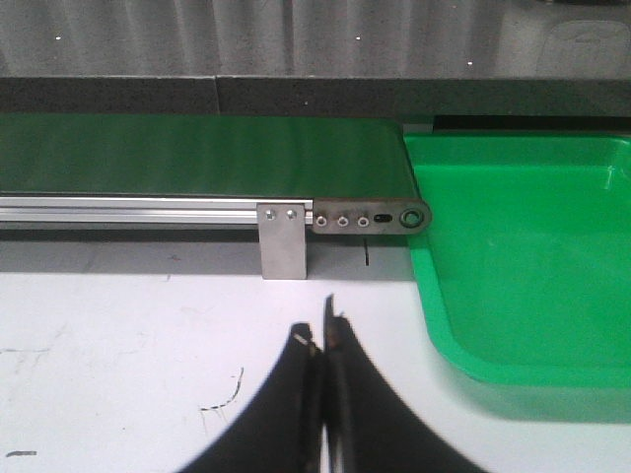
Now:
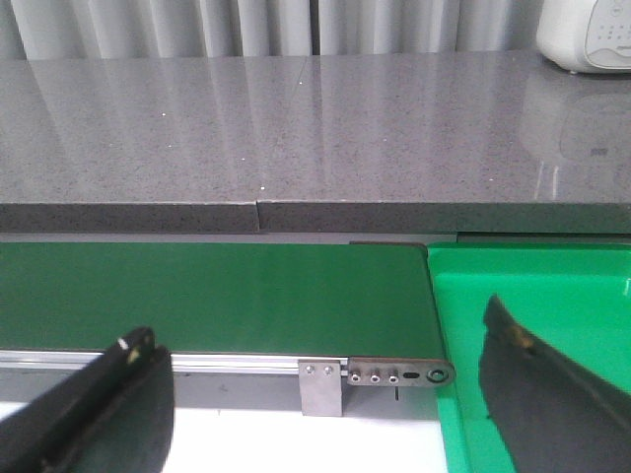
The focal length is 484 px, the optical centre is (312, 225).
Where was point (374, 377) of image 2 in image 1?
[341, 220]
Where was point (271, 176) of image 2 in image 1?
[233, 59]
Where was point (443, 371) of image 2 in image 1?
[418, 213]
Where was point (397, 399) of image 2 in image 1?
[368, 264]
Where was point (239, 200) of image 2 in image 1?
[196, 75]
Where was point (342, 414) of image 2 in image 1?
[307, 276]
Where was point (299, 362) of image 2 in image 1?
[258, 205]
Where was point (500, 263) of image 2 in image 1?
[478, 152]
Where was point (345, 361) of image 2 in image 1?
[310, 204]
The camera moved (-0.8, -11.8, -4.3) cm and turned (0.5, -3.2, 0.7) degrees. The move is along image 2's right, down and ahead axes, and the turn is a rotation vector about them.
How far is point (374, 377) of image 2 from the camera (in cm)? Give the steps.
Match in image 1: (341, 220)
Lens distortion: small
Corrected for the turn = (341, 220) rotated by (-0.5, 3.2, -0.7) degrees = (368, 224)
Shift in y = 224 − 377 = -153 px
Pixels from centre = 224 − 225 = -1 px
Depth = (focal length × move down − pixels from centre × move ahead) / shift = (484 × (-11.8) − (-1) × (-4.3)) / (-153) = (-5711.2 − 4.3) / (-153) = -5715.5 / (-153) = 37.4 cm
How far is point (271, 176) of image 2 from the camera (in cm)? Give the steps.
Match in image 1: (233, 59)
Lens distortion: small
Corrected for the turn = (233, 59) rotated by (-0.5, 3.2, -0.7) degrees = (259, 66)
Shift in y = 66 − 176 = -110 px
Pixels from centre = 66 − 225 = -159 px
Depth = (focal length × move down − pixels from centre × move ahead) / shift = (484 × (-11.8) − (-159) × (-4.3)) / (-110) = (-5711.2 − 683.7) / (-110) = -6394.9 / (-110) = 58.1 cm
